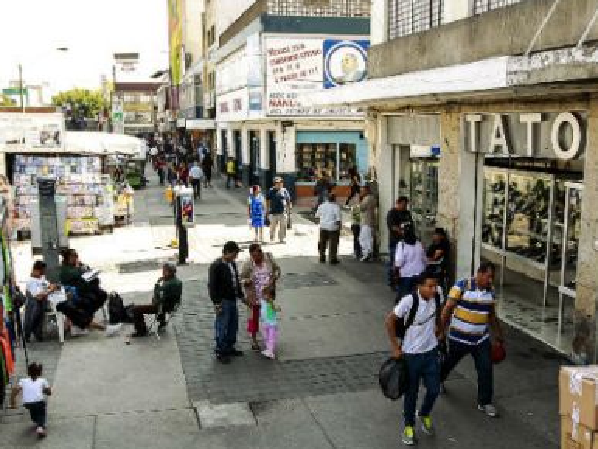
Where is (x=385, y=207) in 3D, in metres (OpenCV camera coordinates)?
(2.02, -0.39, 17.30)

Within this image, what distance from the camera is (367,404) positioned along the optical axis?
8447mm

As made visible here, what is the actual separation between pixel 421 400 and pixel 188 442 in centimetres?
270

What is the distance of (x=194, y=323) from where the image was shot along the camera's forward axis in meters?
11.9

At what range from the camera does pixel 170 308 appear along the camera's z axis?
1121cm

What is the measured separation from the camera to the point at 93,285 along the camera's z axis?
442 inches

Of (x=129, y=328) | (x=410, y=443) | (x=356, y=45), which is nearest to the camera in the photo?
(x=410, y=443)

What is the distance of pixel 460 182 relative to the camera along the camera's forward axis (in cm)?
1298

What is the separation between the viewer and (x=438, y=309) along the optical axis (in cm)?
733

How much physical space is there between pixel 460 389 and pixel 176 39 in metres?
47.3

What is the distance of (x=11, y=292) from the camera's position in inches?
379

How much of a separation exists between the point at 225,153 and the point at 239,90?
13674 millimetres

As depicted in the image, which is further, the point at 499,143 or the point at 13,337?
the point at 499,143

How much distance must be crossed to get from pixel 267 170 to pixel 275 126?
288cm

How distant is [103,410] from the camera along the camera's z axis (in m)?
8.33

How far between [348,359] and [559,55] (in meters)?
4.67

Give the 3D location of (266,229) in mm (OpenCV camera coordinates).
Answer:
(-939, 144, 21336)

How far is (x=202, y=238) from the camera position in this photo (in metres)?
20.1

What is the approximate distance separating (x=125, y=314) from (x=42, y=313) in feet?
3.90

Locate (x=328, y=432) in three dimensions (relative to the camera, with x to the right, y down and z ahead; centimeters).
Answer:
(31, 219, 770)

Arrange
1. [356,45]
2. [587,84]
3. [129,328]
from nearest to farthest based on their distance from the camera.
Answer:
[587,84] → [129,328] → [356,45]

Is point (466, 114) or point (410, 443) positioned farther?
point (466, 114)

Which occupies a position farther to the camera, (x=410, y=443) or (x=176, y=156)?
(x=176, y=156)
